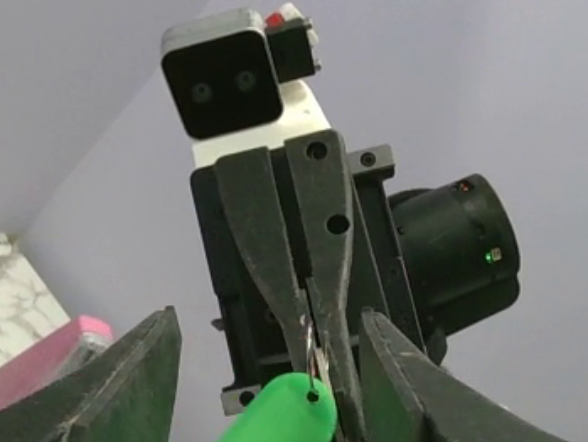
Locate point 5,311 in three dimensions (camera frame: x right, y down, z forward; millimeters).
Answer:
(-394, 123, 895)

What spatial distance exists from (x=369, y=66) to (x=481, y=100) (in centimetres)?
15.2

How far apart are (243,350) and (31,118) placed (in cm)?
75.4

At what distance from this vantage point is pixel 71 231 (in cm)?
104.9

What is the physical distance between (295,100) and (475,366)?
61.2 centimetres

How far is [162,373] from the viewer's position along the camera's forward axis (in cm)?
12.9

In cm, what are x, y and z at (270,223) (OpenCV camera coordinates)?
(-0.8, 0.1, 22.9)

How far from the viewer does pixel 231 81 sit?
0.261 meters

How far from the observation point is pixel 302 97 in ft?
0.920

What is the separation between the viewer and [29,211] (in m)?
1.043

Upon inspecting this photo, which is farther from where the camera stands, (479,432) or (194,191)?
(194,191)

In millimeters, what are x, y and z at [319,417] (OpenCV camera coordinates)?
(6, 47, 157)

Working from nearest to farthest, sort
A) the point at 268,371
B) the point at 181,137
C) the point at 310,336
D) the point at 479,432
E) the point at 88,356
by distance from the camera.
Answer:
1. the point at 479,432
2. the point at 310,336
3. the point at 268,371
4. the point at 88,356
5. the point at 181,137

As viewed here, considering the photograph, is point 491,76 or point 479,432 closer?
point 479,432

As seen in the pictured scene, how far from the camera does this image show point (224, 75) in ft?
0.850

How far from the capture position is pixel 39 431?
0.266 ft

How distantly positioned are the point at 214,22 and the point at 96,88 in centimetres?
74.1

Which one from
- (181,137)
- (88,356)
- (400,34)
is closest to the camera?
(88,356)

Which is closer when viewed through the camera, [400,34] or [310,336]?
[310,336]

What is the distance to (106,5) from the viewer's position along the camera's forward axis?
0.847m

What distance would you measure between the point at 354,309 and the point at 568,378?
24.76 inches

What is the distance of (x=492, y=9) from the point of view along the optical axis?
31.95 inches

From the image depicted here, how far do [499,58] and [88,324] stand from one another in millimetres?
566
